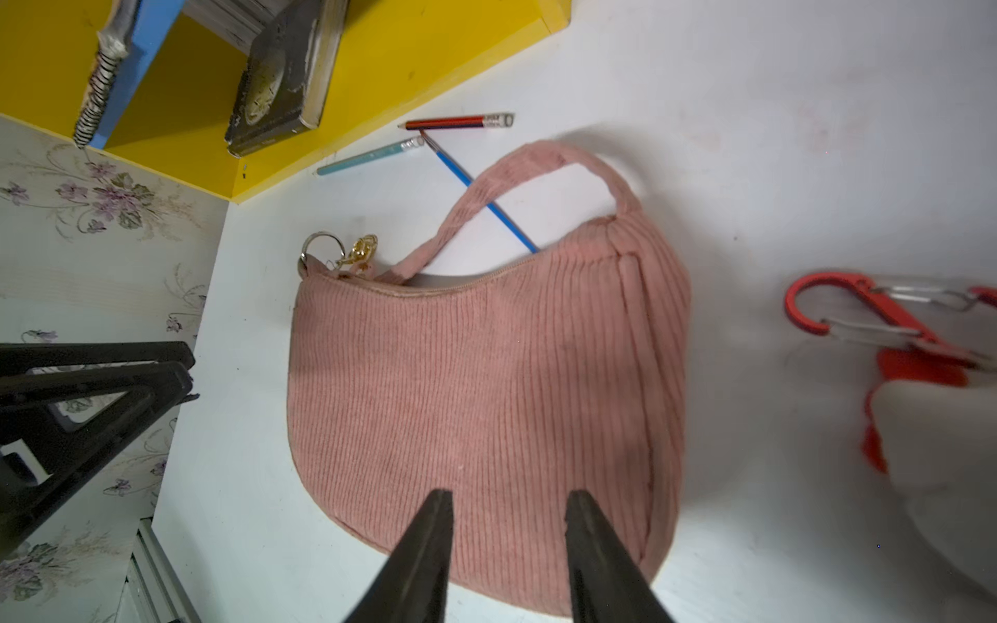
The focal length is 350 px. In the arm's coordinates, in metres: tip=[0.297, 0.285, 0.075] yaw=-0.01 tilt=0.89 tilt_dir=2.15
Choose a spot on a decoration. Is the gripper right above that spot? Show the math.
Decoration: at (890, 317)
Going straight down, the gripper lands at: (561, 483)
Gap right in the image ≈ 0.097 m
Gap up in the image ≈ 0.050 m
Image right, in the arm's axes = (cos(yaw), sin(yaw)) = (cos(-0.01), sin(-0.01)) = (1.000, -0.010)
Image up, in the arm's axes = (-sin(yaw), cos(yaw)) = (0.010, 1.000)
Move = gap right × image right + gap up × image up = 0.097 × (1.000, -0.010) + 0.050 × (0.010, 1.000) = (0.098, 0.049) m
Target = tip + move = (0.297, 0.285) + (0.098, 0.049) = (0.395, 0.334) m
Length of the move = √(0.098² + 0.049²) = 0.110 m
Lined up (within 0.02 m)? 0.110 ≥ 0.02, so no
